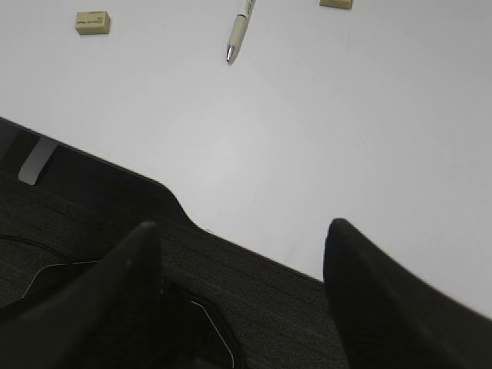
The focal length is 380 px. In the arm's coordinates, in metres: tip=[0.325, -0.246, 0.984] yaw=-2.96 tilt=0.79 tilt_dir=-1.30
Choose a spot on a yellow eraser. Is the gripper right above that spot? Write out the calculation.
Yellow eraser: pixel (89, 22)
Going straight down, the gripper lands at: (269, 302)
Error right in the image: about -0.173 m
Error up in the image: about 0.265 m
Image right, in the arm's axes = (cos(yaw), sin(yaw)) = (cos(-2.96), sin(-2.96)) = (-0.984, -0.181)
Image up, in the arm's axes = (-sin(yaw), cos(yaw)) = (0.181, -0.984)
Move = error right * image right + error up * image up = -0.173 * (-0.984, -0.181) + 0.265 * (0.181, -0.984) = (0.218, -0.229) m
Goal = tip + move = (0.325, -0.246) + (0.218, -0.229) = (0.543, -0.475) m
Distance to move = sqrt(0.218^2 + (-0.229)^2) = 0.316 m
Lined up (within 0.02 m)? 0.316 >= 0.02, so no
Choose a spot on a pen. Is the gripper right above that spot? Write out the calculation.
Pen: pixel (241, 21)
Going straight down, the gripper lands at: (269, 302)
Error right in the image: about -0.014 m
Error up in the image: about 0.260 m
Image right, in the arm's axes = (cos(yaw), sin(yaw)) = (cos(-2.96), sin(-2.96)) = (-0.984, -0.181)
Image up, in the arm's axes = (-sin(yaw), cos(yaw)) = (0.181, -0.984)
Move = error right * image right + error up * image up = -0.014 * (-0.984, -0.181) + 0.260 * (0.181, -0.984) = (0.061, -0.253) m
Goal = tip + move = (0.325, -0.246) + (0.061, -0.253) = (0.386, -0.499) m
Distance to move = sqrt(0.061^2 + (-0.253)^2) = 0.260 m
Lined up (within 0.02 m)? 0.260 >= 0.02, so no
